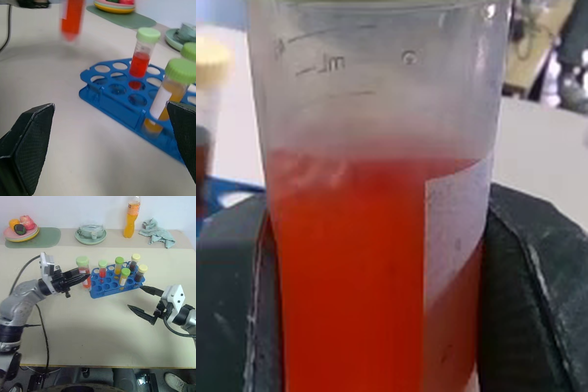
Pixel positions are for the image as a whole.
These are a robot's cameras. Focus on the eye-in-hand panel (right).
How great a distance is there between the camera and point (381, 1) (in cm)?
6.8

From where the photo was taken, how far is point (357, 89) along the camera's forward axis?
0.242 ft

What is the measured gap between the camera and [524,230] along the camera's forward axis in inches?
3.26

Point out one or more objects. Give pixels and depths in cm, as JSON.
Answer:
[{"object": "tube", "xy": [365, 263], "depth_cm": 8.0}]

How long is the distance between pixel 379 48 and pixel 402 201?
15mm

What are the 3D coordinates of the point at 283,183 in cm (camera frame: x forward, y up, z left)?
(8.1, 0.1, 1.2)

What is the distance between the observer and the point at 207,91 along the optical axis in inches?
11.91

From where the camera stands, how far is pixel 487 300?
0.087 meters

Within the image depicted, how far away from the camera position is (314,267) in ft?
0.268

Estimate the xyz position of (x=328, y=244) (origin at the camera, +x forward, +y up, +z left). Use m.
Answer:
(0.080, -0.005, 0.007)

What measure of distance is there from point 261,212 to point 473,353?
29mm

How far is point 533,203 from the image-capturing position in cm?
8.8

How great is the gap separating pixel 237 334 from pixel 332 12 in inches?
1.18

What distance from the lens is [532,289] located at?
0.075 meters

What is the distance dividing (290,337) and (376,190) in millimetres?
21
